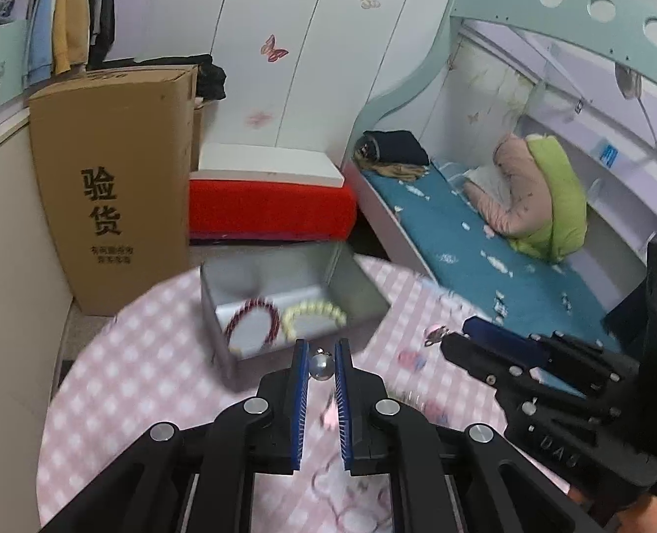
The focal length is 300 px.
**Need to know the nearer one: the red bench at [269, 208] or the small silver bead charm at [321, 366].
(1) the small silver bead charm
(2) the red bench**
1

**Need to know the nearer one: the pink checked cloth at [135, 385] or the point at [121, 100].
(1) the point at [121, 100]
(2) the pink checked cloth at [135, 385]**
2

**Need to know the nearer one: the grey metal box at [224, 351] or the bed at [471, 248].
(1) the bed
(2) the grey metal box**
2

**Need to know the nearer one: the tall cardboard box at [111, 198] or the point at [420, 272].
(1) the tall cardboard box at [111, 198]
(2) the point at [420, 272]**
1

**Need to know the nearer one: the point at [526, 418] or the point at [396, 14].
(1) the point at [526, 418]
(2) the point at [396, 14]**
1

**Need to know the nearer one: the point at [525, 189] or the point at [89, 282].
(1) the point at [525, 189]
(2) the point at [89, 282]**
2

